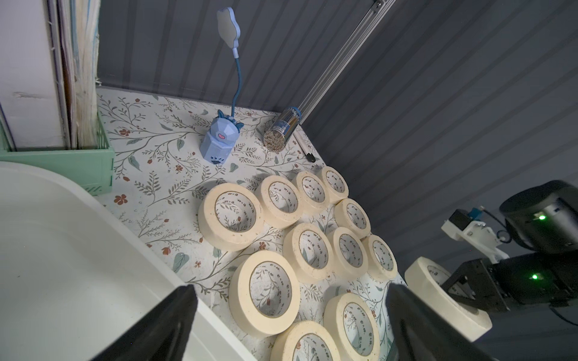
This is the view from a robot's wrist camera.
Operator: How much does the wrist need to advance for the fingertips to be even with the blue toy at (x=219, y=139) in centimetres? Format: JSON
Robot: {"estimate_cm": 33.9}
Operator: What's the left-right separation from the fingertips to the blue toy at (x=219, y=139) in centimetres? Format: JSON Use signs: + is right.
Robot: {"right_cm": -13.9}
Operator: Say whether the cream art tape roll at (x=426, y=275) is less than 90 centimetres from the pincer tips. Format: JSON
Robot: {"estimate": true}
